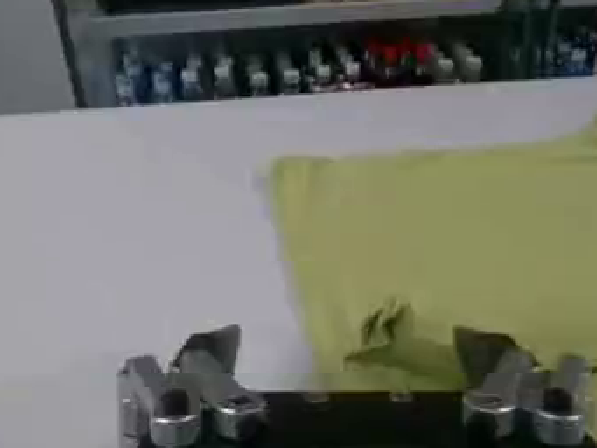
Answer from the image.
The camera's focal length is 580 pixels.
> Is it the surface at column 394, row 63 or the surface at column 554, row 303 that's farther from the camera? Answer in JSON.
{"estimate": "surface at column 394, row 63"}
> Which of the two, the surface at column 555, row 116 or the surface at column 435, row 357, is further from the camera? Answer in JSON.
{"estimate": "surface at column 555, row 116"}
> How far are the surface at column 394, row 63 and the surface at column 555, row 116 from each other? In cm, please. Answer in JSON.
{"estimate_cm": 82.5}
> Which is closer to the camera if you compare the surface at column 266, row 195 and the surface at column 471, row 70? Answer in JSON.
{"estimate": "surface at column 266, row 195"}
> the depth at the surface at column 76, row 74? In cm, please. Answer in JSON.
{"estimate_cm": 111.1}
